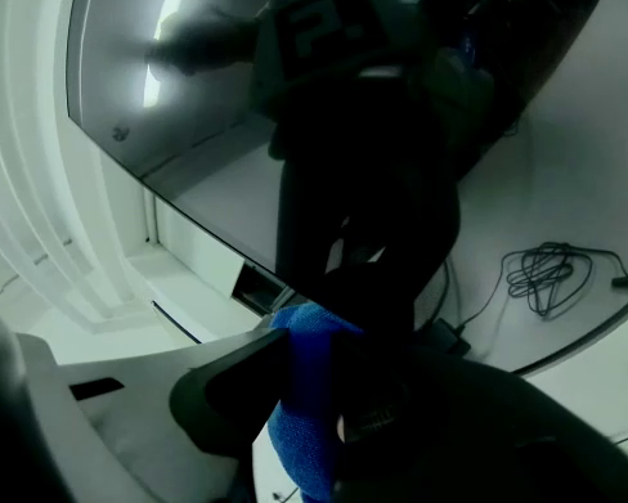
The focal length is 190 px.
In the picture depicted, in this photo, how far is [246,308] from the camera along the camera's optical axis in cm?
107.8

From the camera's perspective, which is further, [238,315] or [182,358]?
[238,315]

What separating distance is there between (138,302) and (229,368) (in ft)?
6.871

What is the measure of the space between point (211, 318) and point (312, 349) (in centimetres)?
107.1

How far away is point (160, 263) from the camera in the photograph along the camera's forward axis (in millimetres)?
959

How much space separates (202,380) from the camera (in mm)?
47

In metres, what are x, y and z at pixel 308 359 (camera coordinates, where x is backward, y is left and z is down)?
(-0.096, 0.003, 0.057)

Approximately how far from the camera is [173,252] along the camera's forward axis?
998 mm

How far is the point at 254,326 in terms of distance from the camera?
104.2 centimetres

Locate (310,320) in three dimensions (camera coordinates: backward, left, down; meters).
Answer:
(-0.102, 0.002, 0.037)

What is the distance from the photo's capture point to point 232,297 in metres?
1.065

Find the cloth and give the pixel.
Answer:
[296,426]

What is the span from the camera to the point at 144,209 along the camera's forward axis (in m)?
0.808

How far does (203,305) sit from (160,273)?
1.048 ft

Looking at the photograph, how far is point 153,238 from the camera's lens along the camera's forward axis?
37.52 inches

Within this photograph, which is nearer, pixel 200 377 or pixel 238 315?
pixel 200 377

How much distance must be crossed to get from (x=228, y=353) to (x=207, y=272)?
1.047m
